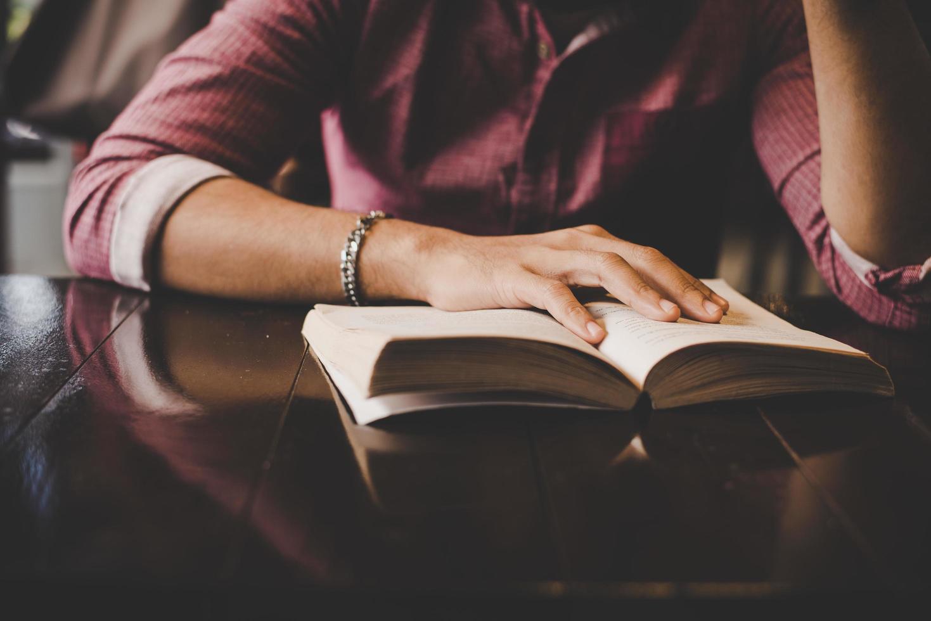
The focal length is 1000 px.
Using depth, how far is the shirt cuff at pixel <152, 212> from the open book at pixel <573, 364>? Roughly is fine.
Around 297 millimeters, point to point.
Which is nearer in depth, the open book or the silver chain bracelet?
The open book is nearer the lens.
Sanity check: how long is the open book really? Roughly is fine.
Roughly 242 millimeters at its longest.
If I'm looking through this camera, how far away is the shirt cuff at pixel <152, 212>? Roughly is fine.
It's about 589 millimeters away.
